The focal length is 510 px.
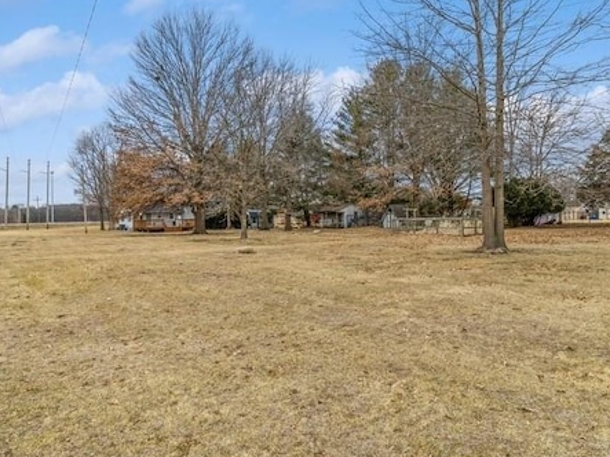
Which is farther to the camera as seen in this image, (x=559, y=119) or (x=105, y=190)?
(x=105, y=190)

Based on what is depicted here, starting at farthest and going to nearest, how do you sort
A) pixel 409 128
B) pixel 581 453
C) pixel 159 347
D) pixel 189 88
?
pixel 189 88 > pixel 409 128 > pixel 159 347 > pixel 581 453

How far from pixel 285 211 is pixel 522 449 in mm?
33770

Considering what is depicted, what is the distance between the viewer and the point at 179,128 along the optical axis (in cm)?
2772

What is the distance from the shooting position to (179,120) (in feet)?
91.1

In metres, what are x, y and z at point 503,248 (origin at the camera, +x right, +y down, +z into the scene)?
(4.88, 0.49, 12.51)

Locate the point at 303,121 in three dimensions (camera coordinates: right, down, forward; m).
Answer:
(-0.09, -6.91, 32.87)

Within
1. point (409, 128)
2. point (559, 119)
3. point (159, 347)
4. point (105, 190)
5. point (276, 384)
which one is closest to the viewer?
point (276, 384)

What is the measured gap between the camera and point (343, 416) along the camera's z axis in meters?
3.17

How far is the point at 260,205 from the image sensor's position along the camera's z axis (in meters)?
36.7

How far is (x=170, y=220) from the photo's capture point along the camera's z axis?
140ft

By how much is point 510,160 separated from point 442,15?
12.8 feet

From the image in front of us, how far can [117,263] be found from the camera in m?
12.8

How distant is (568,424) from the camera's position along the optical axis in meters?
2.98

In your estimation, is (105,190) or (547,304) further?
(105,190)

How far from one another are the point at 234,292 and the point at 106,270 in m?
4.72

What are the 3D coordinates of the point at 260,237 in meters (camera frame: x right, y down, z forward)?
(-2.15, 0.43, 24.94)

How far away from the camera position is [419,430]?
295 cm

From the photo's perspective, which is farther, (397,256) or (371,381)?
(397,256)

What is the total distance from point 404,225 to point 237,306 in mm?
22423

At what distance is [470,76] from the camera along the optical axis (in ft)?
39.2

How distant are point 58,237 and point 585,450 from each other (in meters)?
31.6

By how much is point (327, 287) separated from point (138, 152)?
23.9 metres
